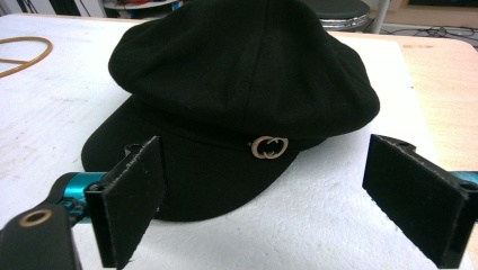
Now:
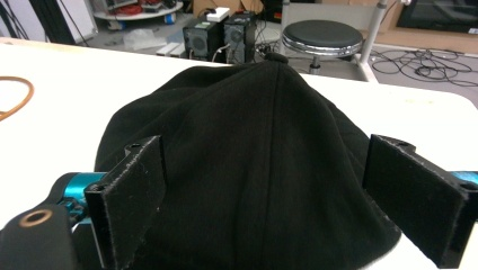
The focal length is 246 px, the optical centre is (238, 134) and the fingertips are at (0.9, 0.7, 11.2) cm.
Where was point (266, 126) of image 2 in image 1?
[258, 29]
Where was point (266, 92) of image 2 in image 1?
[259, 4]
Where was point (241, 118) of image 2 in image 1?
[235, 22]
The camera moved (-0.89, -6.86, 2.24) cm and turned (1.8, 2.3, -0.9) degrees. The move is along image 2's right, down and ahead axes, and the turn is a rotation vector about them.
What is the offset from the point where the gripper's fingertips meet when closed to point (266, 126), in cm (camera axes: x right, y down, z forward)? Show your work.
In image 1: (258, 29)
Lens distortion: small
Corrected for the turn = (258, 29) rotated by (-1.8, -2.3, 0.9) degrees = (249, 39)
Disparity in y = 39 − 126 = -87 px
Pixels from centre = 39 − 134 = -95 px
Depth = (focal length × move down − pixels from centre × move ahead) / disparity = (246 × (-6.86) − (-95) × 2.24) / (-87) = (-1687.56 − (-212.8)) / (-87) = -1474.76 / (-87) = 17.0 cm
Right of the camera = (x − centre x) × depth / focal length = (266 − 238) × 17.0 / 246 = 1.9 cm
Down from the camera = (y − centre y) × depth / focal length = (126 − 134) × 17.0 / 246 = -0.6 cm
From the fingertips = (right, down, depth) − fingertips = (1.9, -0.6, 17.0) − (0.9, 0.7, 11.2) = (1.0, -1.3, 5.8) cm
Between the fingers? no
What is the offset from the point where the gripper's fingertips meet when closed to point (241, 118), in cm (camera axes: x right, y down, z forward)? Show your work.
In image 1: (235, 22)
Lens distortion: small
Corrected for the turn = (235, 22) rotated by (-1.8, -2.3, 0.9) degrees = (227, 31)
Disparity in y = 31 − 118 = -87 px
Pixels from centre = 31 − 134 = -103 px
Depth = (focal length × move down − pixels from centre × move ahead) / disparity = (246 × (-6.86) − (-103) × 2.24) / (-87) = (-1687.56 − (-230.72)) / (-87) = -1456.84 / (-87) = 16.7 cm
Right of the camera = (x − centre x) × depth / focal length = (241 − 238) × 16.7 / 246 = 0.2 cm
Down from the camera = (y − centre y) × depth / focal length = (118 − 134) × 16.7 / 246 = -1.1 cm
From the fingertips = (right, down, depth) − fingertips = (0.2, -1.1, 16.7) − (0.9, 0.7, 11.2) = (-0.7, -1.8, 5.5) cm
Between the fingers? no
